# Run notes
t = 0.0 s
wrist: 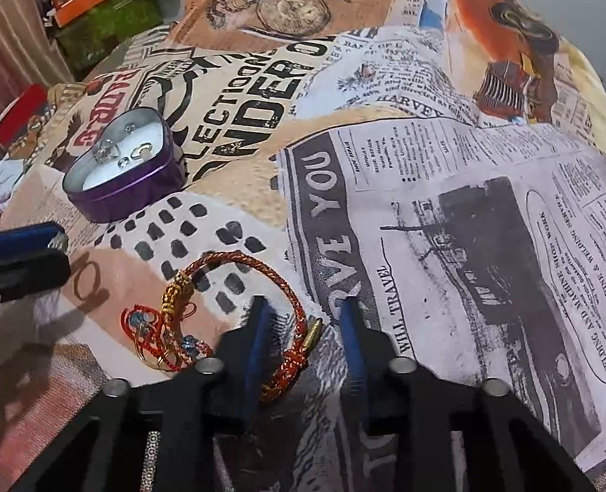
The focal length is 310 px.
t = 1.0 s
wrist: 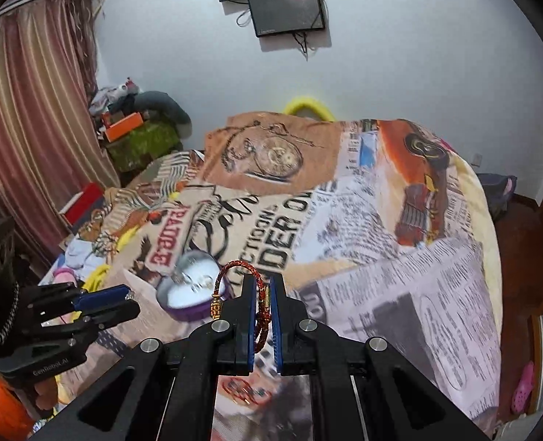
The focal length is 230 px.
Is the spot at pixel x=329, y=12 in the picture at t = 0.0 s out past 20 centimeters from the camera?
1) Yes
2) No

1)

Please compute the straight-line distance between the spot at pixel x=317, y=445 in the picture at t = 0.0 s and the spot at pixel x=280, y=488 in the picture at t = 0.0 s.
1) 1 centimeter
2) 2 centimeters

2)

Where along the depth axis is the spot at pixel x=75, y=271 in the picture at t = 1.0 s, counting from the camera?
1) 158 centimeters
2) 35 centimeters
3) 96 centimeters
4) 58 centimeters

4)

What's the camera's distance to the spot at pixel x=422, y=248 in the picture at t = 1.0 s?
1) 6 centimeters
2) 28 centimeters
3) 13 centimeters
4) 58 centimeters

2)

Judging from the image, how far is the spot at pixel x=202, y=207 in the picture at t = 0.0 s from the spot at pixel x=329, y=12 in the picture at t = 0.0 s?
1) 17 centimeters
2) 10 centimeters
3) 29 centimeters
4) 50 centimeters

4)

